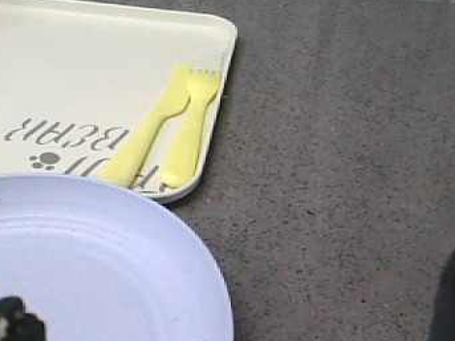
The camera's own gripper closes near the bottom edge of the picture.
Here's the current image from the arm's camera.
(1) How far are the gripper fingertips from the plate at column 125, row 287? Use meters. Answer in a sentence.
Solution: The separation between the fingertips and the plate at column 125, row 287 measures 0.248 m.
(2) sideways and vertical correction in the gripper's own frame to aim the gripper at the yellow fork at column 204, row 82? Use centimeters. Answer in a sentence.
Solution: The sideways and vertical offset from the gripper's axis to the yellow fork at column 204, row 82 is 1.8 cm to the left and 5.2 cm down.
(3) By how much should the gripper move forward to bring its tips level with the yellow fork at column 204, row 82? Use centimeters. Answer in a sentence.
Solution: The axial distance from the jaws to the yellow fork at column 204, row 82 is 40.3 cm.
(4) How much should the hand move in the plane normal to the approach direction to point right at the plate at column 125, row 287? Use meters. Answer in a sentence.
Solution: To center the plate at column 125, row 287 on the tool axis, the gripper moves 0.056 m to the left and 0.119 m down.
